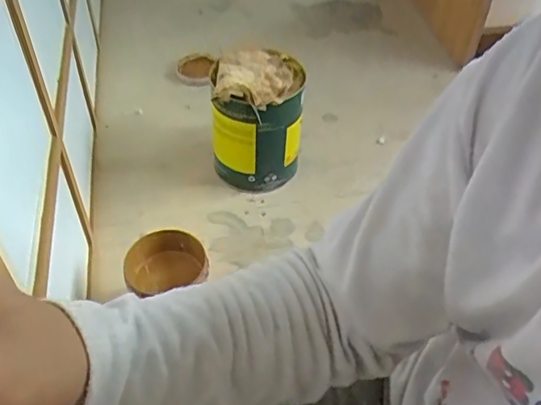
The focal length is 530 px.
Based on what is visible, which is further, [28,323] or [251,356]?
[251,356]

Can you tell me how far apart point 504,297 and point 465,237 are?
0.117 feet

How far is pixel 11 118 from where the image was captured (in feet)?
2.42

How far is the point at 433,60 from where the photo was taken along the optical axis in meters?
1.23

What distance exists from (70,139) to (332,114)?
50.6 centimetres

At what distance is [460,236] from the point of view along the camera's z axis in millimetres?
285

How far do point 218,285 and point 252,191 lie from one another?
64.4 centimetres

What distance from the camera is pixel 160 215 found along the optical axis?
3.075 feet

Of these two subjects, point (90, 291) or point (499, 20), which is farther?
point (499, 20)

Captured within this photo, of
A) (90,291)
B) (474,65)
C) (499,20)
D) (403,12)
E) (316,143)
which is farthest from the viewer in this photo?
(403,12)

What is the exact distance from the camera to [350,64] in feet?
3.82

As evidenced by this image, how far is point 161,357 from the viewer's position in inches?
10.53

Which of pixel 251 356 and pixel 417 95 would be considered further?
pixel 417 95

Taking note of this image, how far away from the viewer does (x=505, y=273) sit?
0.886 feet

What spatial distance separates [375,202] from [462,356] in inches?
5.95

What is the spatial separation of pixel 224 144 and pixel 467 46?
627mm

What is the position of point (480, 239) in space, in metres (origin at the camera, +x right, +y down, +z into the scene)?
(0.110, 0.019, 0.277)

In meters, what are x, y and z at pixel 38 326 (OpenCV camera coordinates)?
(-0.095, 0.051, 0.217)

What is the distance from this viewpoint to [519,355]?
27.1 cm

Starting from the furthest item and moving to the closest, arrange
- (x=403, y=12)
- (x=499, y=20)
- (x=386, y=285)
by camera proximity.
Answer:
(x=403, y=12)
(x=499, y=20)
(x=386, y=285)

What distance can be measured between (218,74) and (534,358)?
66.7cm

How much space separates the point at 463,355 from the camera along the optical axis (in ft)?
1.30

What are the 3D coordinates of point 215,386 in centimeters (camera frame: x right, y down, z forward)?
(-3.1, 10.5, 30.2)
